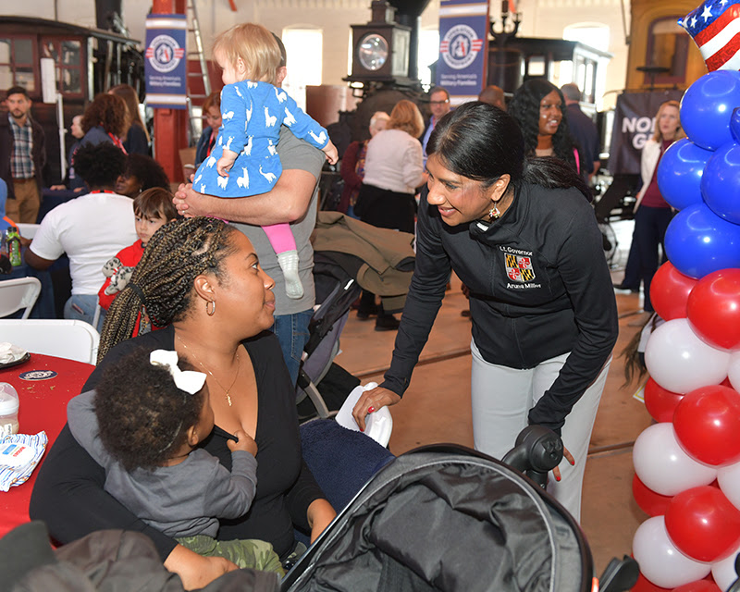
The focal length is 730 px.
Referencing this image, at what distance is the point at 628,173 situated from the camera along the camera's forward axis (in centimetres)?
880

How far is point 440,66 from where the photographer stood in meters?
6.80

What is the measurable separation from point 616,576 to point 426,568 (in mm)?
303

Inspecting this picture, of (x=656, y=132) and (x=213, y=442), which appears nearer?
(x=213, y=442)

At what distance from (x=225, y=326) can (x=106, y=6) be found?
1345cm

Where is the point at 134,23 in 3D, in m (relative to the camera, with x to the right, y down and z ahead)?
(-5.45, -6.30, 16.92)

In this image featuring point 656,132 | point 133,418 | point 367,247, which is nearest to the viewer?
point 133,418

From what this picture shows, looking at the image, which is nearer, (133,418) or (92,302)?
(133,418)

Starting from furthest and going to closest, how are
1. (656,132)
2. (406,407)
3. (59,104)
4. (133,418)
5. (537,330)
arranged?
(59,104), (656,132), (406,407), (537,330), (133,418)

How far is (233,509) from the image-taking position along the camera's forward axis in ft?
4.52

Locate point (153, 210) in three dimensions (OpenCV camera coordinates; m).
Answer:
(-0.93, -0.37, 3.12)

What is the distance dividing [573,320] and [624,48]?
16.4 m

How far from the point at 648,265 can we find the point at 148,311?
5.07m

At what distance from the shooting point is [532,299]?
1873 mm

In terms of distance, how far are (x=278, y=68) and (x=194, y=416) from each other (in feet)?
4.54

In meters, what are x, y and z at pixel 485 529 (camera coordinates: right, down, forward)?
(0.18, 0.37, 1.17)

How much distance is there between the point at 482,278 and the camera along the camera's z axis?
1892 mm

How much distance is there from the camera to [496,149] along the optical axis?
1.63 metres

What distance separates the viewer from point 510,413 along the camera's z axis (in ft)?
7.07

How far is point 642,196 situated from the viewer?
5.88 m

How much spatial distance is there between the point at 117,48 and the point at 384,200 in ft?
27.4

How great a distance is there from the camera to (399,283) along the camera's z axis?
3.33 metres

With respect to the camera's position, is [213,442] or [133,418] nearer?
[133,418]
